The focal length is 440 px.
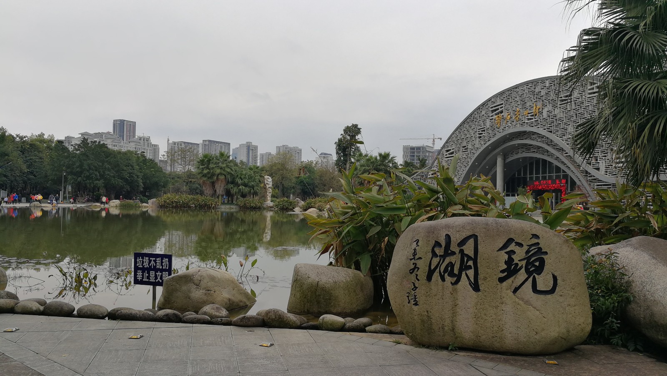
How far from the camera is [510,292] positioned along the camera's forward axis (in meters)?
3.80

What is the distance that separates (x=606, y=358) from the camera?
3.82 meters

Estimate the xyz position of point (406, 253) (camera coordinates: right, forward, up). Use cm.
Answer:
(71, 423, -64)

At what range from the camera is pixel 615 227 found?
19.7 feet

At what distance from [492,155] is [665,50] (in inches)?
1130

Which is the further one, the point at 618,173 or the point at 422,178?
the point at 422,178

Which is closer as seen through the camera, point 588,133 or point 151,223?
point 588,133

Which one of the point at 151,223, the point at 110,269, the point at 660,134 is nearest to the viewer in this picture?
the point at 660,134

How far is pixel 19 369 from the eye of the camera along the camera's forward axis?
323 centimetres

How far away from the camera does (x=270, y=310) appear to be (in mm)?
4703

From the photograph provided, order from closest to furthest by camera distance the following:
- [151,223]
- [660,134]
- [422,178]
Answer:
[660,134] → [151,223] → [422,178]

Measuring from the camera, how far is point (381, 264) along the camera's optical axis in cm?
697

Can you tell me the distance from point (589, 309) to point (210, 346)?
337 centimetres

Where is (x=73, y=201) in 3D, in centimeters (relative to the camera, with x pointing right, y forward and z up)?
(-2848, 4784, -151)

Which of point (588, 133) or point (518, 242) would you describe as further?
point (588, 133)

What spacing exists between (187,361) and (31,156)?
61025 millimetres

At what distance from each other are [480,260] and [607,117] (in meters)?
3.04

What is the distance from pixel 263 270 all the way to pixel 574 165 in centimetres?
2293

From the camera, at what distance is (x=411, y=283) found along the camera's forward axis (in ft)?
13.6

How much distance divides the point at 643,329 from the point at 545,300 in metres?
1.05

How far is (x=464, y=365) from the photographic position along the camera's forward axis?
3.55m

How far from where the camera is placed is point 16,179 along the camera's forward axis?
159 feet

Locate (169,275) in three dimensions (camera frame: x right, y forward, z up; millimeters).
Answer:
(-2308, 6129, -1223)
